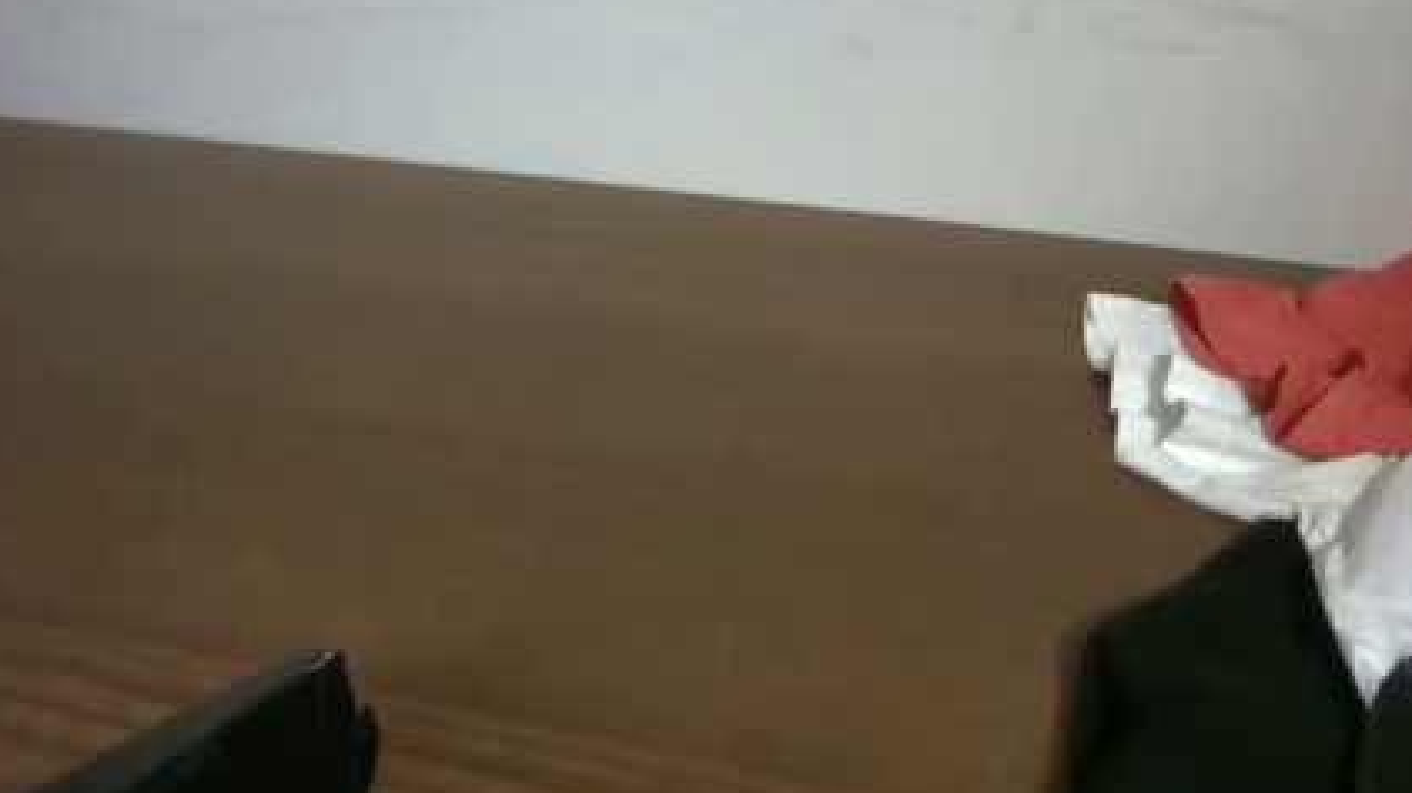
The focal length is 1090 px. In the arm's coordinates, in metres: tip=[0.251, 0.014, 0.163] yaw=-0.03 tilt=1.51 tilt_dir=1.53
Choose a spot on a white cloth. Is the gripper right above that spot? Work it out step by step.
White cloth: at (1396, 516)
Where the gripper would land: below the image
Error right in the image ≈ 0.193 m
Error up in the image ≈ 0.231 m
Image right, in the arm's axes = (cos(yaw), sin(yaw)) = (cos(-0.03), sin(-0.03)) = (1.000, -0.030)
Image up, in the arm's axes = (-sin(yaw), cos(yaw)) = (0.030, 1.000)
Move = error right × image right + error up × image up = 0.193 × (1.000, -0.030) + 0.231 × (0.030, 1.000) = (0.200, 0.225) m
Target = tip + move = (0.251, 0.014) + (0.200, 0.225) = (0.451, 0.239) m
Length of the move = √(0.200² + 0.225²) = 0.301 m
Lined up (within 0.02 m)? 0.301 ≥ 0.02, so no
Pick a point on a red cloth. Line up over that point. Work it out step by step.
Red cloth: at (1360, 366)
Where the gripper would land: below the image
Error right in the image ≈ 0.214 m
Error up in the image ≈ 0.320 m
Image right, in the arm's axes = (cos(yaw), sin(yaw)) = (cos(-0.03), sin(-0.03)) = (1.000, -0.030)
Image up, in the arm's axes = (-sin(yaw), cos(yaw)) = (0.030, 1.000)
Move = error right × image right + error up × image up = 0.214 × (1.000, -0.030) + 0.320 × (0.030, 1.000) = (0.224, 0.314) m
Target = tip + move = (0.251, 0.014) + (0.224, 0.314) = (0.475, 0.328) m
Length of the move = √(0.224² + 0.314²) = 0.386 m
Lined up to begin with (within 0.02 m)? 0.386 ≥ 0.02, so no
